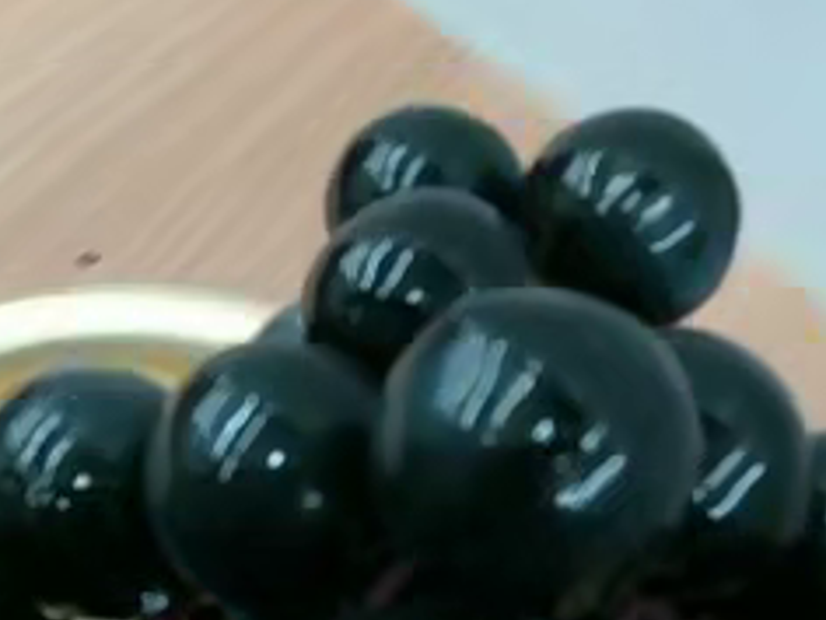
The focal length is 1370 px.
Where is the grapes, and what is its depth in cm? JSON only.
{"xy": [484, 565], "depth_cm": 9.2}
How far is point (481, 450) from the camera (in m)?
0.090
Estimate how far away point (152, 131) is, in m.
0.319
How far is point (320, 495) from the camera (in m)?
0.098
